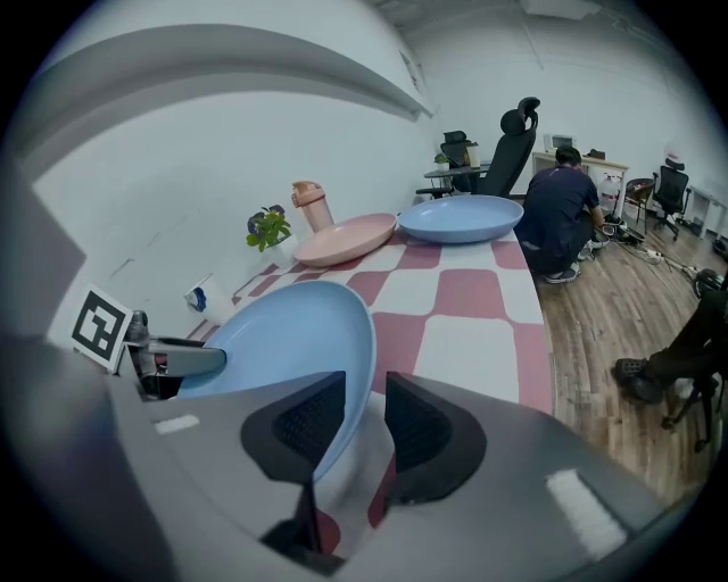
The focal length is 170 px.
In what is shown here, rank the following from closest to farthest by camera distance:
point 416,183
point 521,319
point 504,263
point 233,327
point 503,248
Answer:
point 521,319, point 233,327, point 504,263, point 503,248, point 416,183

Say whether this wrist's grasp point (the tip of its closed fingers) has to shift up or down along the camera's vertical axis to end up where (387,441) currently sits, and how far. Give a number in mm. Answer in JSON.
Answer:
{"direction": "down", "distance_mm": 49}

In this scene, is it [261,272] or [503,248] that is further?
[261,272]

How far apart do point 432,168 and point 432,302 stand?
2.555m

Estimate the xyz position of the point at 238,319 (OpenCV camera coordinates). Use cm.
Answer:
(-15.2, 3.7, 17.2)

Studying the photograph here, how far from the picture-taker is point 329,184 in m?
0.659

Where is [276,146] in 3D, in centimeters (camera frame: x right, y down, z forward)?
(-30.7, -48.5, 44.1)

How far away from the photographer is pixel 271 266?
472 mm

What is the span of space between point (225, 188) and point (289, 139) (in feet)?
1.026

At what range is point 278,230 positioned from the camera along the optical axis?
377 mm

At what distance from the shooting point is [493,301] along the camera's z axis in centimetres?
15.2

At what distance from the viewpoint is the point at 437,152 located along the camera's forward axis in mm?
2002

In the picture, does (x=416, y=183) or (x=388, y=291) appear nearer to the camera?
(x=388, y=291)

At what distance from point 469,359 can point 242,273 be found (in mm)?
543

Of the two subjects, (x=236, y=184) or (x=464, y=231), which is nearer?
(x=464, y=231)

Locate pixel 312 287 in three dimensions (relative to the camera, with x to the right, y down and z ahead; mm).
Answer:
(-57, -1, 172)

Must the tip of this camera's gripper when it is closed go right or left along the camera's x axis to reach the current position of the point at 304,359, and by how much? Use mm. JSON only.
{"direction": "left", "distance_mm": 50}

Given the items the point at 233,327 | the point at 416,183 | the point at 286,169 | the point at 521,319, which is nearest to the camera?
the point at 521,319

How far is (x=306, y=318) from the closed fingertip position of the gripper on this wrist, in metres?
0.080

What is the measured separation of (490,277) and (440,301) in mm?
73

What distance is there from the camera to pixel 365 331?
0.429 feet

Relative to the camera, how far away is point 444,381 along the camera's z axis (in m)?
0.115

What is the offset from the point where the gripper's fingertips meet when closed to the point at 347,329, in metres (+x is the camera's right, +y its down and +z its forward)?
(-0.010, -0.018, 0.035)

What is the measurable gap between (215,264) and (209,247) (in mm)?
47

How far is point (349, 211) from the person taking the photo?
0.783 m

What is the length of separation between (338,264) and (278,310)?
0.169m

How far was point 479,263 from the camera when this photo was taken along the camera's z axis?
204 mm
